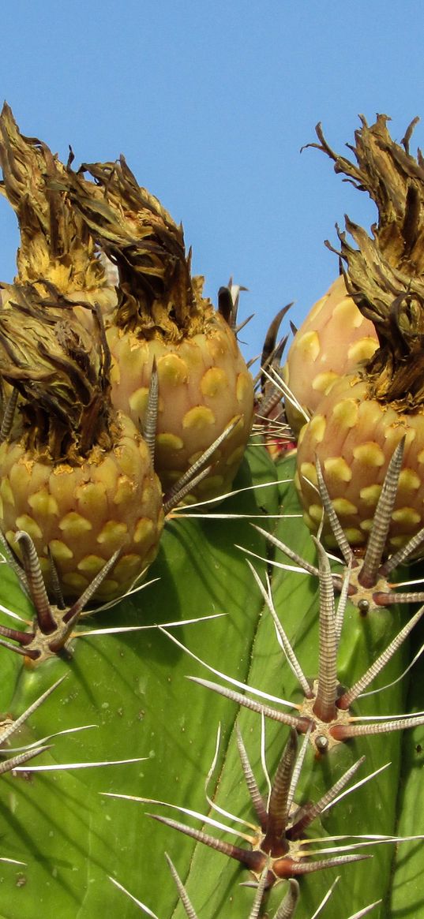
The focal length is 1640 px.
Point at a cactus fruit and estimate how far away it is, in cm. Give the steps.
Position in the image: (166, 330)
Edge pixels: (105, 166), (223, 491)
Span in the image = √((223 − 105)² + (491 − 166)²) = 346 px
True span ≈ 6.2 cm
Distance from the camera = focal length × true span ÷ span in the image = 1640 × 6.2 ÷ 346 = 29.4 cm
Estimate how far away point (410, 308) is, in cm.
27.0
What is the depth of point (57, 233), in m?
0.318
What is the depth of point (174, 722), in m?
0.290
